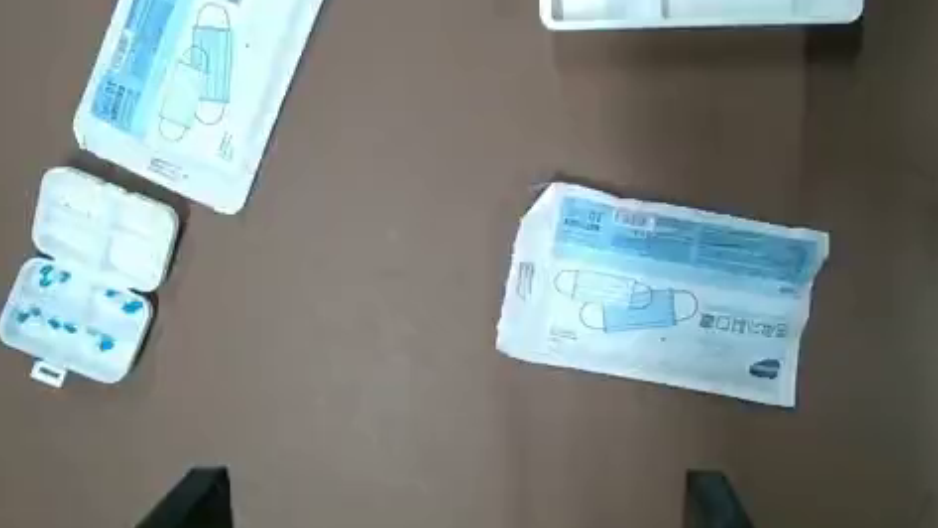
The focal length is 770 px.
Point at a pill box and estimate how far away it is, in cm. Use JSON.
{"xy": [78, 310], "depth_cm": 62.1}
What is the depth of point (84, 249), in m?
0.61
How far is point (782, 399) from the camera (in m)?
0.62
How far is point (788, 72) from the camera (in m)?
0.60
